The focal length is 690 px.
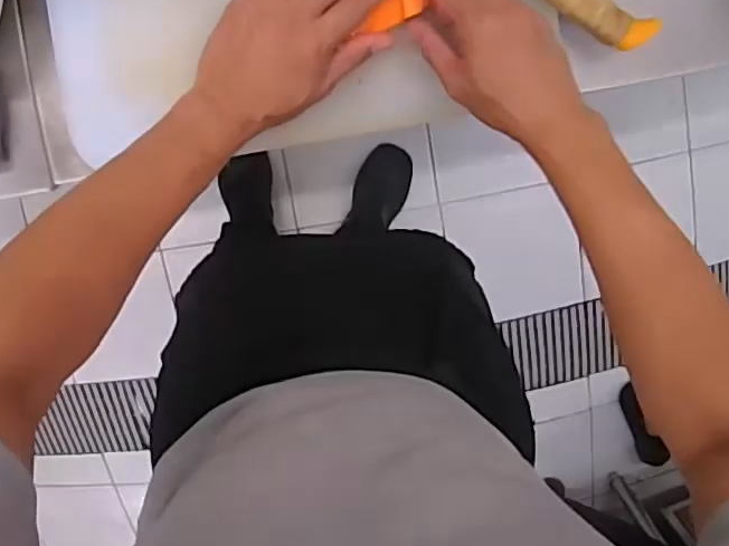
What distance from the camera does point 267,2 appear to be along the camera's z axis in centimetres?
43.7

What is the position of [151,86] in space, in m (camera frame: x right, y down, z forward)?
(-0.163, -0.136, 0.492)

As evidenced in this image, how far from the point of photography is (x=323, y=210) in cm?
138.5

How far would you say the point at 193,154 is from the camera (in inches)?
17.38

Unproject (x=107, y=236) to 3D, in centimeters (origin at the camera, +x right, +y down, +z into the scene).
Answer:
(-15.1, -1.7, 38.7)

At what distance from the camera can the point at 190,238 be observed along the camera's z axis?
1.31m

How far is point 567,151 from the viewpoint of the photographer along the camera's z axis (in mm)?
421

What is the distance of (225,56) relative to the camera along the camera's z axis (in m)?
0.44

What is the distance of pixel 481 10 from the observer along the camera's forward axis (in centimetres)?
42.0

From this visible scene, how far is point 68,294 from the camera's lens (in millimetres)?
353

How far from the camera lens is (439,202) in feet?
4.59
